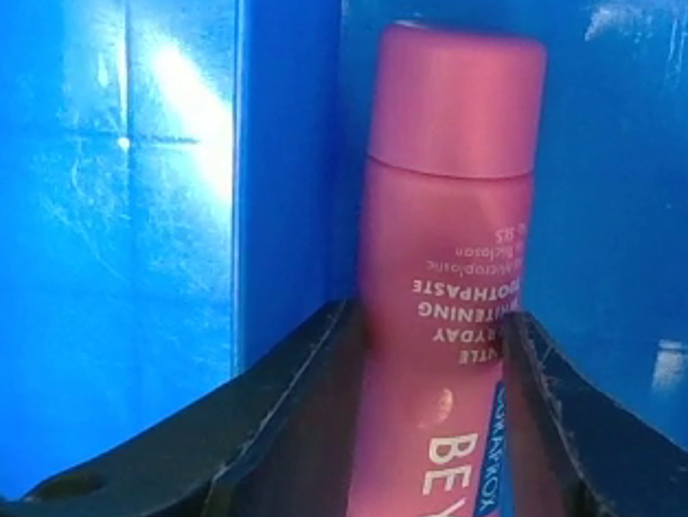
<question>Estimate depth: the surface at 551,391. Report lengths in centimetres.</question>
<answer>about 10.0 cm</answer>
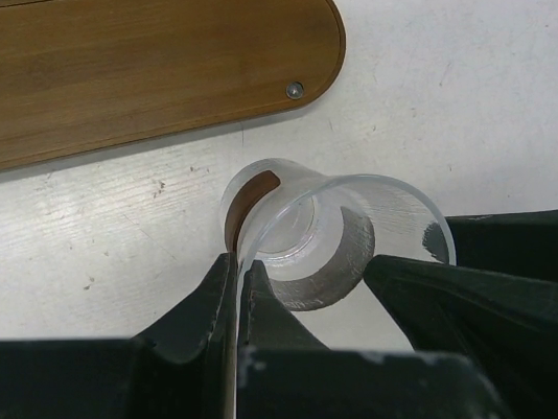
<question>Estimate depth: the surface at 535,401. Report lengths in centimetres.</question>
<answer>about 10.3 cm</answer>
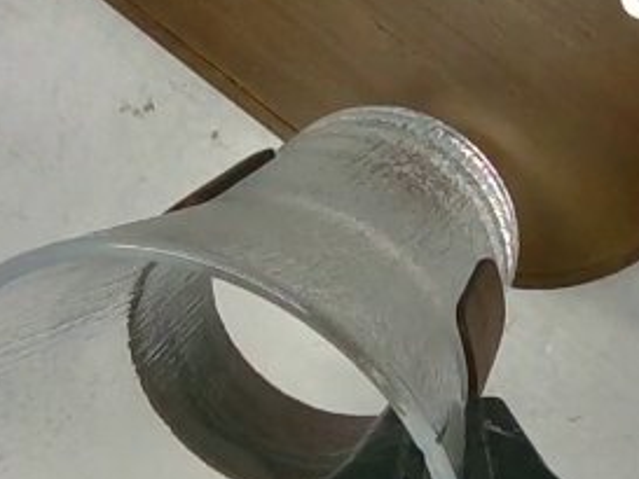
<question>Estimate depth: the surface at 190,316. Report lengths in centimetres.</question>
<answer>about 18.2 cm</answer>
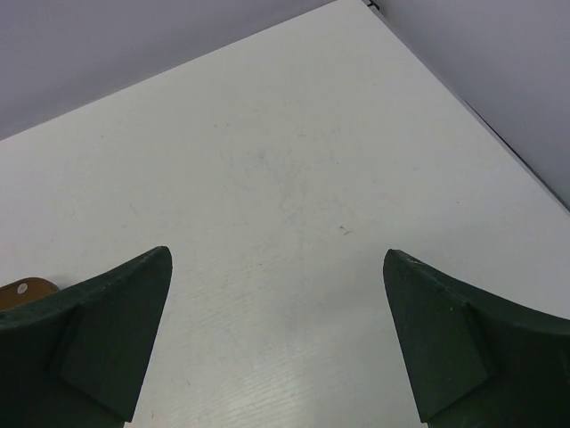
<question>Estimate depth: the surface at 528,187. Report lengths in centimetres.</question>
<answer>about 32.4 cm</answer>
